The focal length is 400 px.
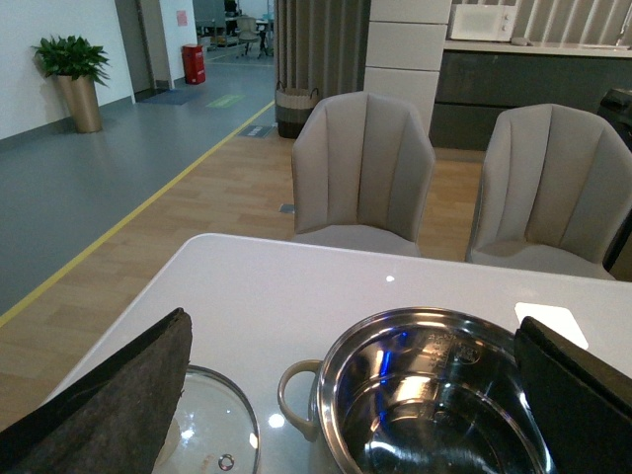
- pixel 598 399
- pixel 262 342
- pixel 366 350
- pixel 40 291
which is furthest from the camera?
pixel 40 291

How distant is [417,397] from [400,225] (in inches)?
40.56

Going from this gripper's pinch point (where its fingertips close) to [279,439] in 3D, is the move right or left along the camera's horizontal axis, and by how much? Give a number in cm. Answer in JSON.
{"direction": "left", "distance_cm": 5.0}

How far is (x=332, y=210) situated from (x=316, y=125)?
1.065 feet

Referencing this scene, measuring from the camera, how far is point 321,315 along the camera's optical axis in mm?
653

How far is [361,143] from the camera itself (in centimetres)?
137.1

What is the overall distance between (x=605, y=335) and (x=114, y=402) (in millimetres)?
764

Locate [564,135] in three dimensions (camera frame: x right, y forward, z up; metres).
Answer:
(0.809, 1.268, 0.348)

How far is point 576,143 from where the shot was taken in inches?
49.59

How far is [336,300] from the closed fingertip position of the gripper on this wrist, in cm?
59.0

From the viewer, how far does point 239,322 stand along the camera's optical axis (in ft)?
2.08

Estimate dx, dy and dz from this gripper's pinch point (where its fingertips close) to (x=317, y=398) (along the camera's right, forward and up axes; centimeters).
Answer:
(-0.7, 25.0, -11.7)

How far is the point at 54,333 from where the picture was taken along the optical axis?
1.64 m

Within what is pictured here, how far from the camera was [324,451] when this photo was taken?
323 millimetres

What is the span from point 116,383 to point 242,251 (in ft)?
2.46

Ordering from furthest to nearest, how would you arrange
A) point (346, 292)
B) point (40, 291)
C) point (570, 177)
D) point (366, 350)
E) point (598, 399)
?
point (40, 291), point (570, 177), point (346, 292), point (366, 350), point (598, 399)

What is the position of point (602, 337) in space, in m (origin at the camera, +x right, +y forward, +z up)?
(0.461, 0.626, -0.151)

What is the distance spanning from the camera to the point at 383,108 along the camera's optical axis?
4.281 ft

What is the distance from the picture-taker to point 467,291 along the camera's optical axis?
714 mm

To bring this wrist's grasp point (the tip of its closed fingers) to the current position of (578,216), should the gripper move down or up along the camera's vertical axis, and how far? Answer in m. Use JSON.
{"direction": "up", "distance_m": 0.111}

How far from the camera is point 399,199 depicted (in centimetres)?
138.8

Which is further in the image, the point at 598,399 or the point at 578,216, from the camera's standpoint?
the point at 578,216

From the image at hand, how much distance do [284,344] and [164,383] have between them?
1.718ft

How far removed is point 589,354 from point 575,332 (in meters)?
0.67

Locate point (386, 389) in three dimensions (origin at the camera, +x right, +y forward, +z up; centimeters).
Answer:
(7.9, 43.6, -16.2)

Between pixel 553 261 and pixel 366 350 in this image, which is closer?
pixel 366 350

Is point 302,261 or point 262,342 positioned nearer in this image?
point 262,342
